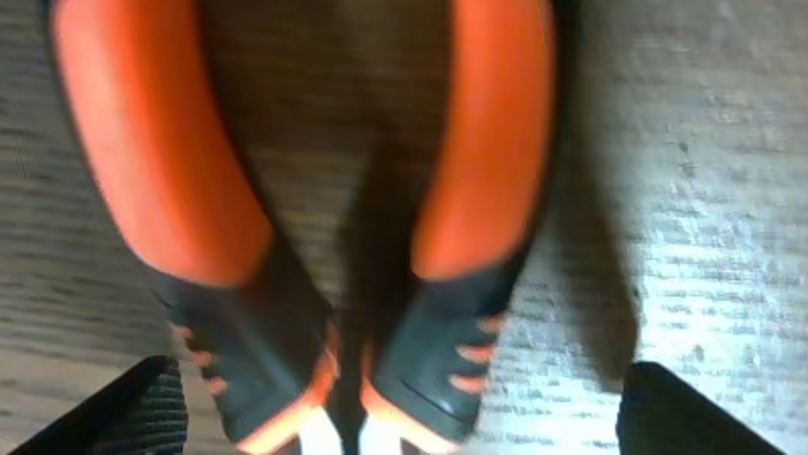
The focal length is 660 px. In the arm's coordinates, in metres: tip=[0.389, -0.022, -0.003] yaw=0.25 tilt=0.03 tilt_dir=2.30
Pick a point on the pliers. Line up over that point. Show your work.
Pliers: at (250, 313)
Where the gripper would land: (398, 394)
Error right in the image ≈ -0.017 m
Error up in the image ≈ 0.021 m
Image right, in the arm's axes = (cos(yaw), sin(yaw)) = (cos(0.25), sin(0.25)) = (0.969, 0.247)
Image up, in the arm's axes = (-sin(yaw), cos(yaw)) = (-0.247, 0.969)
Move = error right × image right + error up × image up = -0.017 × (0.969, 0.247) + 0.021 × (-0.247, 0.969) = (-0.022, 0.016) m
Goal = tip + move = (0.389, -0.022) + (-0.022, 0.016) = (0.367, -0.006) m
Length of the move = √((-0.022)² + 0.016²) = 0.027 m
Lined up before moving (within 0.02 m)? 0.027 ≥ 0.02, so no
